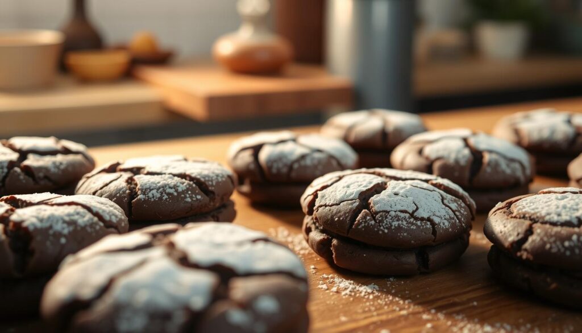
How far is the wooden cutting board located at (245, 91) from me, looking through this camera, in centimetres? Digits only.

125.5

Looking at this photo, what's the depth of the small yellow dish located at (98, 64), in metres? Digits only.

1.357

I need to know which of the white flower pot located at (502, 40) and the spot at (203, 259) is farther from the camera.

white flower pot located at (502, 40)

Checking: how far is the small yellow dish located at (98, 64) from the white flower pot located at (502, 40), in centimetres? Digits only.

80.6

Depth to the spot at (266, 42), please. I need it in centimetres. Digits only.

136.1

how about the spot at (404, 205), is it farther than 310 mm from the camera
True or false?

true

